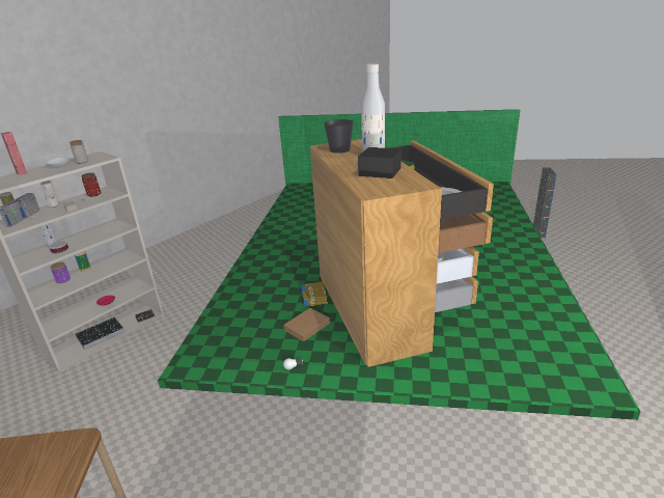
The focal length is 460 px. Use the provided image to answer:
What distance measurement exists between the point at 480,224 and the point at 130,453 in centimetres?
183.6

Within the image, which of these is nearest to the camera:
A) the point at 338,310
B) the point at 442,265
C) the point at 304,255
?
the point at 442,265

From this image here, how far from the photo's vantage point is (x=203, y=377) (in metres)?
1.162

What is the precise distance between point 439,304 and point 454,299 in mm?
44

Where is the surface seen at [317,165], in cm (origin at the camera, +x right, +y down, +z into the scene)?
(-4.0, -23.6, 129.2)

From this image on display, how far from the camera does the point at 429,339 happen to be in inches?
46.36

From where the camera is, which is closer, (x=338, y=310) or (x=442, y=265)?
(x=442, y=265)

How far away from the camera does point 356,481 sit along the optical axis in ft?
6.057

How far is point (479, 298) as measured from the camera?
140.0 cm

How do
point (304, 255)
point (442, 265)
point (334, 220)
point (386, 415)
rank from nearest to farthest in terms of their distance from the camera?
point (442, 265), point (334, 220), point (304, 255), point (386, 415)

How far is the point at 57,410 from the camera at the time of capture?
2.281 m

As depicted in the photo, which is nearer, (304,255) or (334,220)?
(334,220)

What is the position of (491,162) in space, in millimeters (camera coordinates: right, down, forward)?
(779, -424, 2235)

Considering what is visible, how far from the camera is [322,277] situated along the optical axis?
153.2 cm

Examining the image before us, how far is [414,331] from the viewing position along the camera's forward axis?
3.775ft

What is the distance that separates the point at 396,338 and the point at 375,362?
8.4cm

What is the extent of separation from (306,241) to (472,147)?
0.993 meters

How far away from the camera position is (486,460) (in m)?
1.900

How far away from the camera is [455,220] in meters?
1.227

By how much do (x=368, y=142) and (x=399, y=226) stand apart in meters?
0.296

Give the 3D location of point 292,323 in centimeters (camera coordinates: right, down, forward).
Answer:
(-11.4, 21.2, 130.6)

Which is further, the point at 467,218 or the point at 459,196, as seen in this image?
the point at 467,218

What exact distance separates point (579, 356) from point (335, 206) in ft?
2.369
